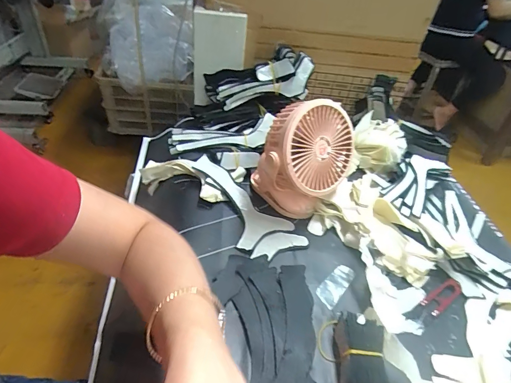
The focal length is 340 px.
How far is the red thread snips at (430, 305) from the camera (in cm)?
41.6
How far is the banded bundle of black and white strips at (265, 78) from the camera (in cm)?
66.8
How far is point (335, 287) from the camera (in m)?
0.427
